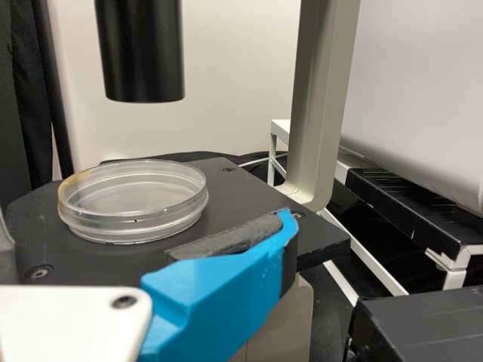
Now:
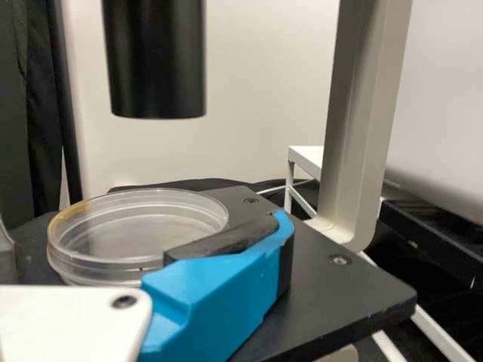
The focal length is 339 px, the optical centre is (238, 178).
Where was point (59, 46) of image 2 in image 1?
[44, 23]
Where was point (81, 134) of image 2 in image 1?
[70, 110]
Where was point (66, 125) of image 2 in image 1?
[54, 102]
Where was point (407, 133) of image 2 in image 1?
[368, 109]
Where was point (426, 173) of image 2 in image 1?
[382, 145]
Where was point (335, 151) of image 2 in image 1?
[299, 129]
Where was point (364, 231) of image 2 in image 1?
[323, 194]
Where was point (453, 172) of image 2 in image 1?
[403, 144]
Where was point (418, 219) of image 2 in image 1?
[373, 184]
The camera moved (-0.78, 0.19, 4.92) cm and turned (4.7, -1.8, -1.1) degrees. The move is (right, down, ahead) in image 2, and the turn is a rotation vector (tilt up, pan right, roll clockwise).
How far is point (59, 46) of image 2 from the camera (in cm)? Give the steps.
In image 1: (44, 23)
Lens distortion: small
With the camera's turn undone = (44, 23) rotated by (-4.7, 1.8, 1.1) degrees = (67, 54)
Shift in x = 67 - 59 = 8 px, too small to triangulate
Depth by eye ~ 86.9 cm
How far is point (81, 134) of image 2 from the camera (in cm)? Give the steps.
In image 1: (70, 110)
Lens distortion: small
With the camera's turn undone = (70, 110) rotated by (-4.7, 1.8, 1.1) degrees = (86, 136)
Shift in x = 86 - 81 = 5 px, too small to triangulate
Depth by eye ~ 95.2 cm
